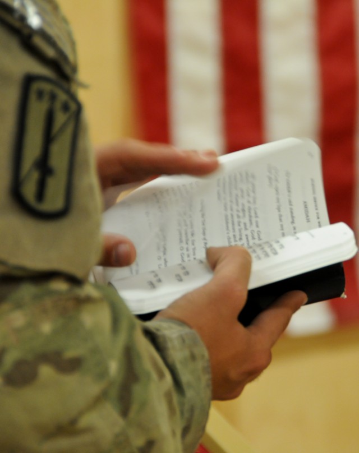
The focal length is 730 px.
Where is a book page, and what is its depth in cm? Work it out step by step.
Position in the image: (222, 206)
Endpoints: (105, 231), (320, 175)
Size in pixels = sqrt((320 - 105)**2 + (231 - 175)**2) = 222 px
True size ~ 16.2 cm
Depth = focal length * true size / size in pixels = 730 * 16.2 / 222 = 53.3 cm
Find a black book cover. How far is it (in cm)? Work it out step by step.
Position in the image: (303, 281)
Endpoints: (142, 320), (344, 278)
Size in pixels = sqrt((344 - 142)**2 + (320 - 278)**2) = 206 px
True size ~ 13.7 cm
Depth = focal length * true size / size in pixels = 730 * 13.7 / 206 = 48.5 cm
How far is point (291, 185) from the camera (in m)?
0.524
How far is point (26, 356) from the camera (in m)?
0.331
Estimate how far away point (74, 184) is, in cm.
32.9
